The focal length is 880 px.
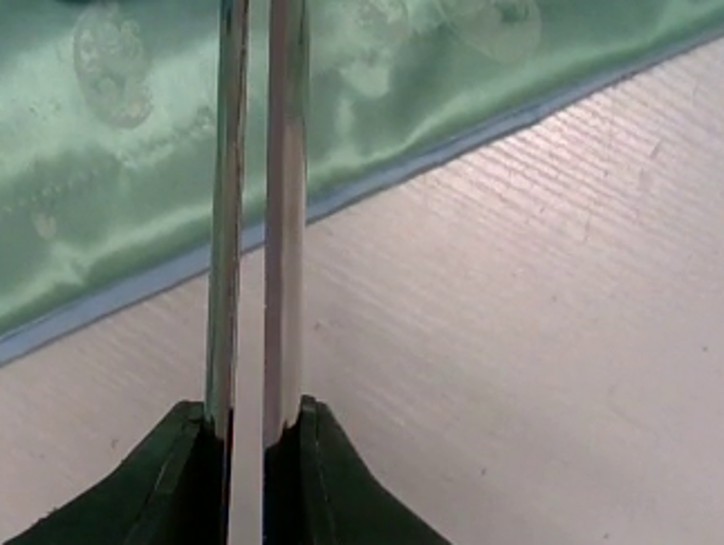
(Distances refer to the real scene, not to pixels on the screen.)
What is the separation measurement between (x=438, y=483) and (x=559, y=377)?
0.046m

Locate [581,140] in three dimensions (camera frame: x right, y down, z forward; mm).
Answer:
(60, -36, 249)

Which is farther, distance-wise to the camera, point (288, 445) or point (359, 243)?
point (359, 243)

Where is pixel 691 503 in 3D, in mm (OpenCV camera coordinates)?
(94, 67, 256)

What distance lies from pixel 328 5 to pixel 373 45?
16 mm

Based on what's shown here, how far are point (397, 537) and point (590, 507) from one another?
184 millimetres

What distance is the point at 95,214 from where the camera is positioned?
0.247 metres

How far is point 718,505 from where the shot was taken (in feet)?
0.839

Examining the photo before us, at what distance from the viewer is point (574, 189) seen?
25.0cm

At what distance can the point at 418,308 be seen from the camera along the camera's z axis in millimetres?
253

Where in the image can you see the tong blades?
[288,113]

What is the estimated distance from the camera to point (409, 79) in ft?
0.794

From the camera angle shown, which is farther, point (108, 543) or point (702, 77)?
point (702, 77)

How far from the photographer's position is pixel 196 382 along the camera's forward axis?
0.256m

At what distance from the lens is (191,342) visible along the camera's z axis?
0.255 metres

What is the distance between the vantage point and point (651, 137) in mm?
248

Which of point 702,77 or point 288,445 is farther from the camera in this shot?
point 702,77
